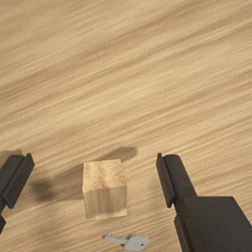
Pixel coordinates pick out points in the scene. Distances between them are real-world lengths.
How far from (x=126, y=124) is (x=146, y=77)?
0.116 feet

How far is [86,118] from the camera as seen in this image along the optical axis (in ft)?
0.39

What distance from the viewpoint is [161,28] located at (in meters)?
0.10

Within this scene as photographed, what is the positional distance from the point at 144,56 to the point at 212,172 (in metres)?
0.13

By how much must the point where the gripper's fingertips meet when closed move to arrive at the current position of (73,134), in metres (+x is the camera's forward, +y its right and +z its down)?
(0.008, -0.017, -0.016)

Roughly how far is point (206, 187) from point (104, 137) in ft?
0.38

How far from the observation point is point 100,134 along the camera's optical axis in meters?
0.12

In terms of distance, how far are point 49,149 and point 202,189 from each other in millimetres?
148

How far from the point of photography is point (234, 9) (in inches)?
4.18

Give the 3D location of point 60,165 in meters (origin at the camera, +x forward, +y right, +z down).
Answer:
(0.130, -0.051, 0.031)

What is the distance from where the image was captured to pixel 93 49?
100 mm

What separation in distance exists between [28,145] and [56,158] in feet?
0.07

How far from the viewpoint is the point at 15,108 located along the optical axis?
4.13 inches

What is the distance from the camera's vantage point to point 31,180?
0.13 meters

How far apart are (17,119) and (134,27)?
0.09 m

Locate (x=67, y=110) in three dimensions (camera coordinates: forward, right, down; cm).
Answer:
(11.2, -4.0, -1.0)

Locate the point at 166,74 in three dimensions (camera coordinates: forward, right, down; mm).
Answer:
(115, 26, -34)

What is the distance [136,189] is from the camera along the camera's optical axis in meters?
0.16

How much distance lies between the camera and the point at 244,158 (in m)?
0.17
